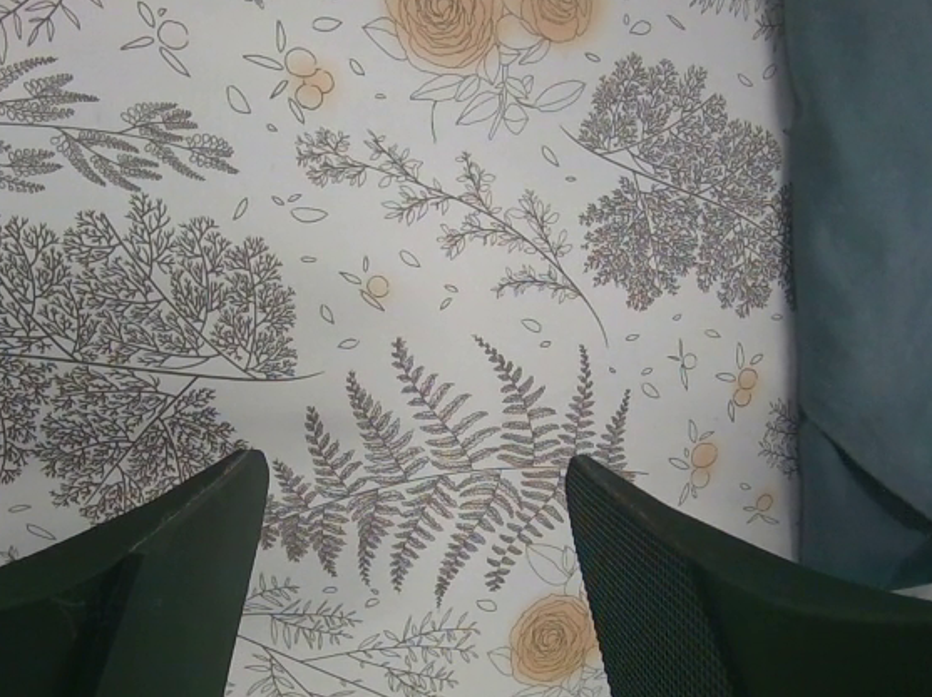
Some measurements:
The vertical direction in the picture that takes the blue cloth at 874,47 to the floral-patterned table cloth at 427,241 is down.
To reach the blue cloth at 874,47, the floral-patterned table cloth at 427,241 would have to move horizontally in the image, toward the right.
